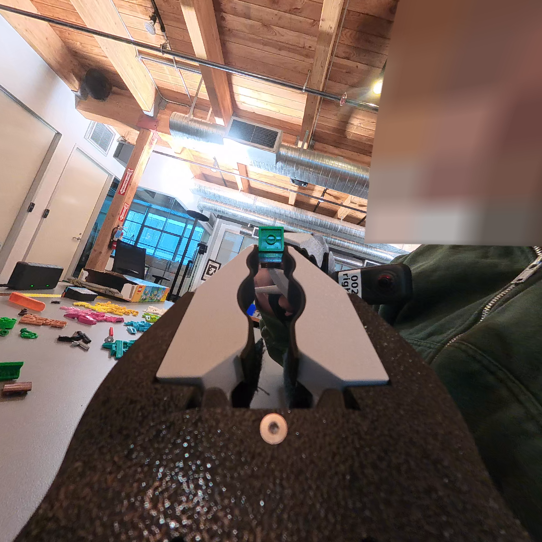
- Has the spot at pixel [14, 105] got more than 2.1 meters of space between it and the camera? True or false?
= true
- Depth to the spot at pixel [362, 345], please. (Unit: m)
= 0.07
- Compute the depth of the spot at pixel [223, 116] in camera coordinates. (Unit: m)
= 3.18
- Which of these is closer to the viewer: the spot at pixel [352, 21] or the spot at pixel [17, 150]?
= spot at pixel [352, 21]
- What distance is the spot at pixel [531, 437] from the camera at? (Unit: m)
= 0.13
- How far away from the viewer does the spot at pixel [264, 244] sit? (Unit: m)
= 0.14
